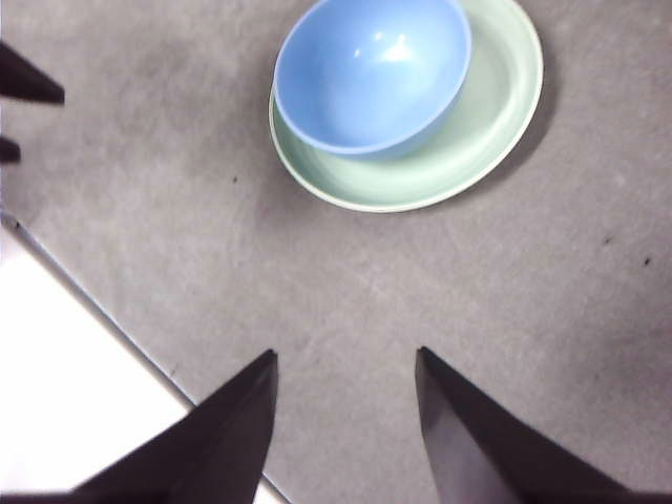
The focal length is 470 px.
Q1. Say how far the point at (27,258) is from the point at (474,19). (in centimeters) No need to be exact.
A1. 43 centimeters

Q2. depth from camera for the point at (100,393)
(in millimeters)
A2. 369 millimeters

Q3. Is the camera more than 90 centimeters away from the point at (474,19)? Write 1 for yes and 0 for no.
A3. 0

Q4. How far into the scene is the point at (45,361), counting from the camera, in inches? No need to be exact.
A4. 15 inches

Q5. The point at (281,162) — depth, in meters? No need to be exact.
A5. 0.39 meters

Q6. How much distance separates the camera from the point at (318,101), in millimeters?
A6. 362 millimeters

